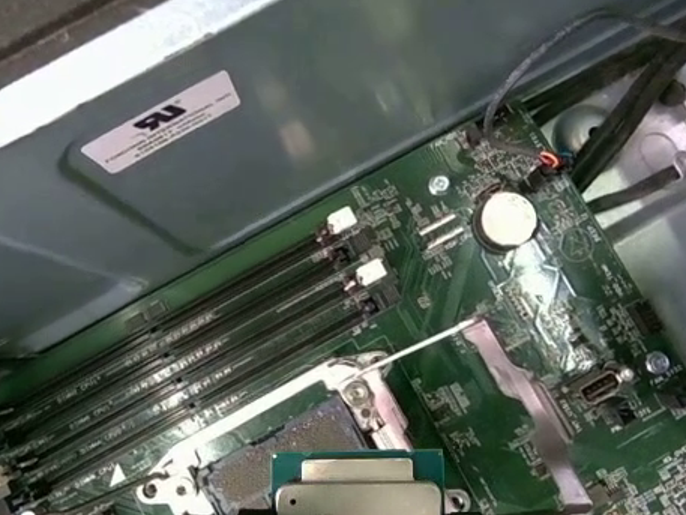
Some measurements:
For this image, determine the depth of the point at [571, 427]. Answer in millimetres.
Close to 212 millimeters.

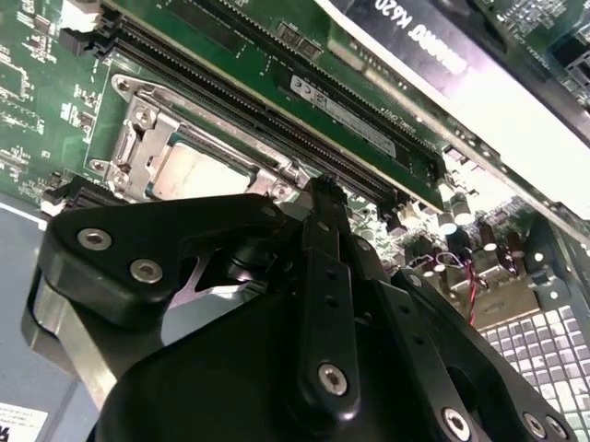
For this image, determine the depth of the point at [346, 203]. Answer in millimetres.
Close to 155 millimeters.

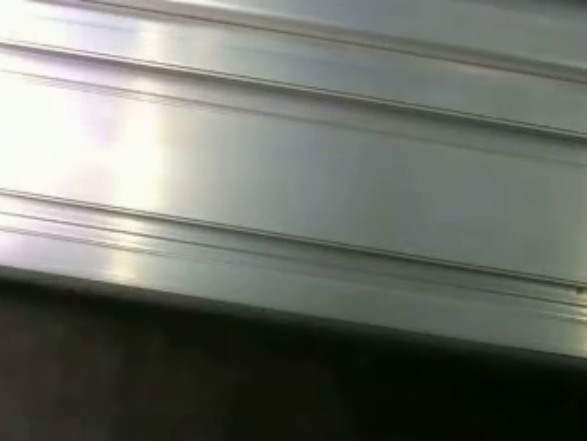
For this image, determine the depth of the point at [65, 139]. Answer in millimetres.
Close to 200 millimeters.

